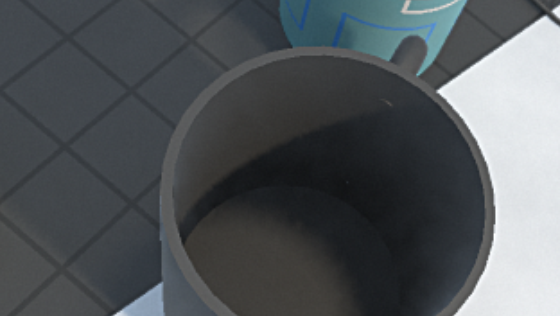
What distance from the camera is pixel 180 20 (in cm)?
36.0

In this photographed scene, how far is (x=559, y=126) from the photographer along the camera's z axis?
359 mm

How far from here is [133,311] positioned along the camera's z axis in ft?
1.000

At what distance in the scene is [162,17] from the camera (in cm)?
35.9

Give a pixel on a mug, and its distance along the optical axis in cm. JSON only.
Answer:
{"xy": [316, 221], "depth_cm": 32.3}

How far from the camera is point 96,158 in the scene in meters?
0.329

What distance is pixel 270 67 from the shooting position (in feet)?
0.785

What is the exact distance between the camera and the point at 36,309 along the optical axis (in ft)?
0.995
